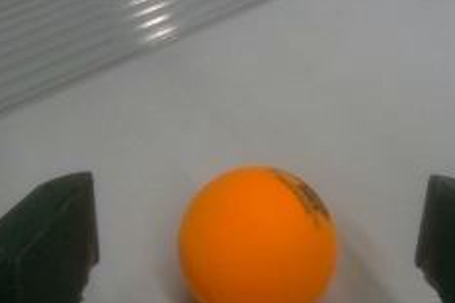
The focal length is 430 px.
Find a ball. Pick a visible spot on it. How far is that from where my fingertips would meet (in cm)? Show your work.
Where the fingertips would meet: pixel (251, 190), depth ≈ 11.2 cm
Ball: pixel (258, 247), depth ≈ 9.4 cm
Ahead = object depth - fingertip depth = 9.4 - 11.2 = -1.8 cm
Right of the fingertips ≈ 0.0 cm
Down from the fingertips ≈ 1.1 cm
Total distance = √(ahead² + right² + down²) = √((-1.8)² + 0.0² + 1.1²) = 2.1 cm
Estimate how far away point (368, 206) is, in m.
0.138
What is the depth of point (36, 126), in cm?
17.3
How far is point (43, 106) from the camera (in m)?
0.179
